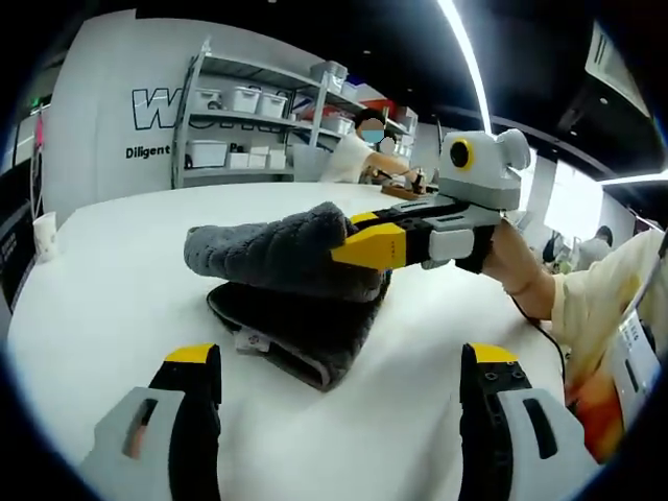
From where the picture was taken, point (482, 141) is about 0.135 meters away.
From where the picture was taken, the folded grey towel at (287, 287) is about 0.153 meters away.
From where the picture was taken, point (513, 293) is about 0.199 meters away.
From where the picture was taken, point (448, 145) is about 0.167 meters away.
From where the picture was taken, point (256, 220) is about 0.489 meters away.
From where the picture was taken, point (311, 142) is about 2.353 meters away.
